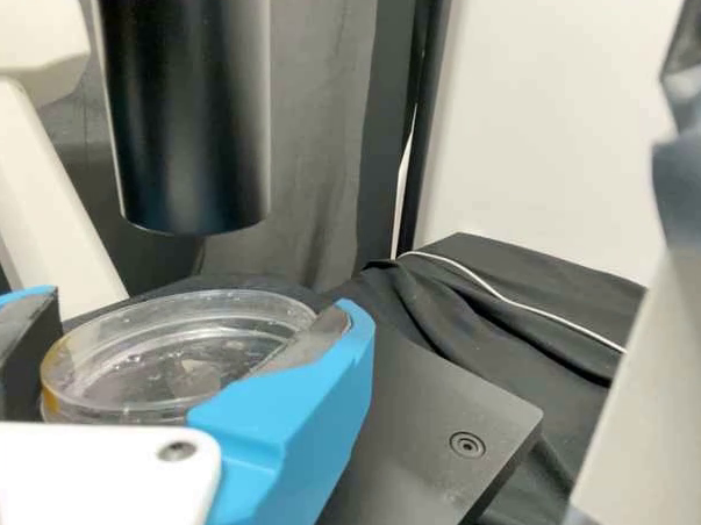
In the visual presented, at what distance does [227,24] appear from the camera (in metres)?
0.112

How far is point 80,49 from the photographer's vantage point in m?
0.276

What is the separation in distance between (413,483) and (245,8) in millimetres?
143

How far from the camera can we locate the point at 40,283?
24.0 cm

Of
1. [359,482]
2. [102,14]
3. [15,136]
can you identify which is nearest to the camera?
[102,14]

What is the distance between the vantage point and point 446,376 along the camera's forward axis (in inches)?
8.57

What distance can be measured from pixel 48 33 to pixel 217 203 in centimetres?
20.5

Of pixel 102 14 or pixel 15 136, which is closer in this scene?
pixel 102 14

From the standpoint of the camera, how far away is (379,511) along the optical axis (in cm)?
15.7

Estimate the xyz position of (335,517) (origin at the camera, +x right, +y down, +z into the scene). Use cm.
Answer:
(-0.4, 7.6, 15.5)

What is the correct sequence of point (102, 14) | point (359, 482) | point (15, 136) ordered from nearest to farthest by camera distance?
point (102, 14), point (359, 482), point (15, 136)

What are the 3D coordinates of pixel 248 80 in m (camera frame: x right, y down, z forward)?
(-0.024, -0.042, 0.121)

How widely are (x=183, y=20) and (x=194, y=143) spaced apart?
0.084 ft

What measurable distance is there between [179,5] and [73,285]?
0.578ft

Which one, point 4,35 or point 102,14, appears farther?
point 4,35

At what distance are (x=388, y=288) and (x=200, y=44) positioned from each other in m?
0.567

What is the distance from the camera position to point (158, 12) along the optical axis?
10.6 cm

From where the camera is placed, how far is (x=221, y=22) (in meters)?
0.111

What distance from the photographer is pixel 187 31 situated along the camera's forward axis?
0.357ft

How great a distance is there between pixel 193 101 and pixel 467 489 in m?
0.139

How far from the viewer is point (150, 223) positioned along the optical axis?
13.1cm

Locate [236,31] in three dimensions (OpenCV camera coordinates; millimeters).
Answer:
(-25, -50, 114)

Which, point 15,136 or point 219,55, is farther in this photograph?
point 15,136
